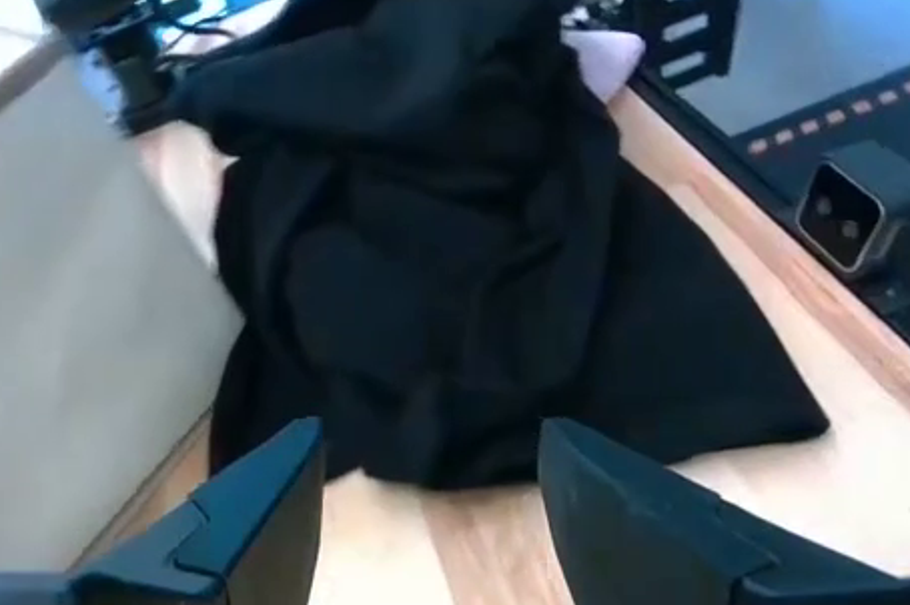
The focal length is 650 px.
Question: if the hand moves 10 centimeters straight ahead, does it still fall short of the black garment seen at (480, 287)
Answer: yes

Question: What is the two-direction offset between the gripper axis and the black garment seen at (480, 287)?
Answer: right: 3.9 centimeters, down: 3.0 centimeters

